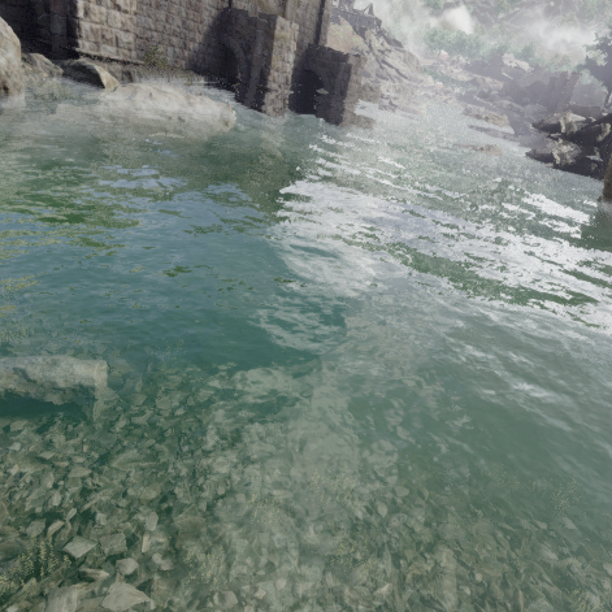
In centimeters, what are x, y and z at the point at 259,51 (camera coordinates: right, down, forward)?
(-221, -1223, 1983)

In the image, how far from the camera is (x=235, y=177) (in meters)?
9.21

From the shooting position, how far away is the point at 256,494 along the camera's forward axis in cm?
370

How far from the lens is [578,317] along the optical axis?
8.68 m

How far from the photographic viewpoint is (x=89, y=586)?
9.40 ft

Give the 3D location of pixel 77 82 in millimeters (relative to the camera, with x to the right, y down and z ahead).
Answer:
(-6490, -6376, 11964)

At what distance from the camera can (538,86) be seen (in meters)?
65.1

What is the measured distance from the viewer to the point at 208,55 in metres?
20.6

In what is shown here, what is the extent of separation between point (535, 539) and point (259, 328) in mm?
3882

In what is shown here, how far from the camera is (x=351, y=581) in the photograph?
10.6 feet

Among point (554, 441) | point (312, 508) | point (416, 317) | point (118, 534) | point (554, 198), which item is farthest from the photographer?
point (554, 198)

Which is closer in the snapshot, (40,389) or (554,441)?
(40,389)

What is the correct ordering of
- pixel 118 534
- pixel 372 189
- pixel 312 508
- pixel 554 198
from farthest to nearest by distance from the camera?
pixel 554 198, pixel 372 189, pixel 312 508, pixel 118 534

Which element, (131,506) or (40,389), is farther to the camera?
(40,389)

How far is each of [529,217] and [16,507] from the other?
13.0 meters

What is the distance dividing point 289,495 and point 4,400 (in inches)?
105

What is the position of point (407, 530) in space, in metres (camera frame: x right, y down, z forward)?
(0.91, 1.99, 3.70)

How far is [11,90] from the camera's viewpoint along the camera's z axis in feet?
28.4

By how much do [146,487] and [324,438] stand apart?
5.82 feet

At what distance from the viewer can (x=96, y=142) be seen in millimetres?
8910

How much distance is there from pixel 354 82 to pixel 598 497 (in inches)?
1146

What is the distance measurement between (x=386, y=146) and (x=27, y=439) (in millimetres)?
22397

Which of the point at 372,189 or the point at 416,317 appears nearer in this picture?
the point at 416,317
